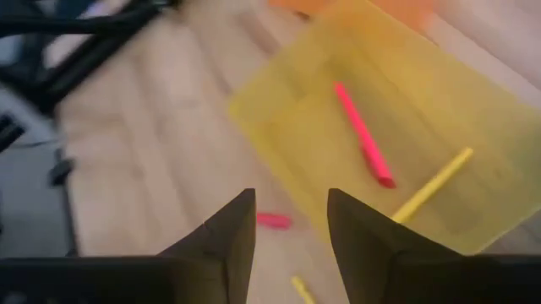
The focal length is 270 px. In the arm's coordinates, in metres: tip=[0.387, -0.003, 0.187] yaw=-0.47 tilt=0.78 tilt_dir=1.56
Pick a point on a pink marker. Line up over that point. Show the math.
Pink marker: at (380, 170)
Where the gripper would land: (354, 227)
Offset right in the picture ≈ 0.032 m
Offset up in the picture ≈ 0.056 m
Picture right, in the arm's axes = (cos(yaw), sin(yaw)) = (cos(-0.47), sin(-0.47)) = (0.892, -0.453)
Picture up, in the arm's axes = (-sin(yaw), cos(yaw)) = (0.453, 0.892)
Move = offset right * picture right + offset up * picture up = 0.032 * (0.892, -0.453) + 0.056 * (0.453, 0.892) = (0.054, 0.035) m
New position = tip + move = (0.387, -0.003) + (0.054, 0.035) = (0.441, 0.032) m
Distance to move = sqrt(0.054^2 + 0.035^2) = 0.064 m
Already lined up (within 0.02 m)? 0.064 >= 0.02, so no
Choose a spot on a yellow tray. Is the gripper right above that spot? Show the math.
Yellow tray: at (436, 111)
Where the gripper would land: (354, 227)
Offset right in the picture ≈ 0.094 m
Offset up in the picture ≈ 0.116 m
Picture right, in the arm's axes = (cos(yaw), sin(yaw)) = (cos(-0.47), sin(-0.47)) = (0.892, -0.453)
Picture up, in the arm's axes = (-sin(yaw), cos(yaw)) = (0.453, 0.892)
Move = offset right * picture right + offset up * picture up = 0.094 * (0.892, -0.453) + 0.116 * (0.453, 0.892) = (0.136, 0.061) m
New position = tip + move = (0.387, -0.003) + (0.136, 0.061) = (0.523, 0.058) m
Distance to move = sqrt(0.136^2 + 0.061^2) = 0.149 m
Lined up (within 0.02 m)? 0.149 >= 0.02, so no
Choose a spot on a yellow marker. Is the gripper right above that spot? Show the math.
Yellow marker: at (423, 194)
Where the gripper would land: (354, 227)
Offset right in the picture ≈ 0.068 m
Offset up in the picture ≈ 0.029 m
Picture right, in the arm's axes = (cos(yaw), sin(yaw)) = (cos(-0.47), sin(-0.47)) = (0.892, -0.453)
Picture up, in the arm's axes = (-sin(yaw), cos(yaw)) = (0.453, 0.892)
Move = offset right * picture right + offset up * picture up = 0.068 * (0.892, -0.453) + 0.029 * (0.453, 0.892) = (0.074, -0.005) m
New position = tip + move = (0.387, -0.003) + (0.074, -0.005) = (0.461, -0.008) m
Distance to move = sqrt(0.074^2 + (-0.005)^2) = 0.074 m
Lined up (within 0.02 m)? 0.074 >= 0.02, so no
